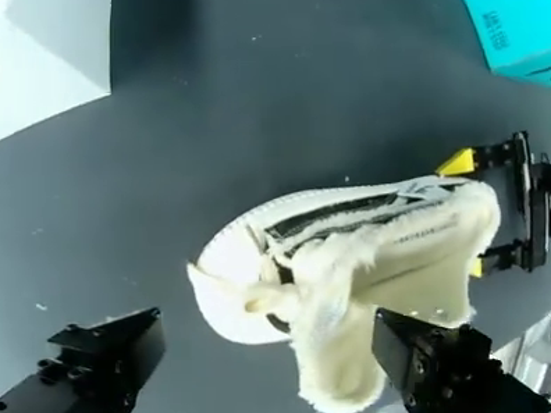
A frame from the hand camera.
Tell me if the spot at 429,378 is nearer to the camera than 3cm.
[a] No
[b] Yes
a
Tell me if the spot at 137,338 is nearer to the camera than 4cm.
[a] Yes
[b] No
b
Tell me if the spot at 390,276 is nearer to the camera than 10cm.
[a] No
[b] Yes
a
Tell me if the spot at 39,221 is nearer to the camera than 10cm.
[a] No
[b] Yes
a
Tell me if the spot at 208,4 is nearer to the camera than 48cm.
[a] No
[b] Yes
b
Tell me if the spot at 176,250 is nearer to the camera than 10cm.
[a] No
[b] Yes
a
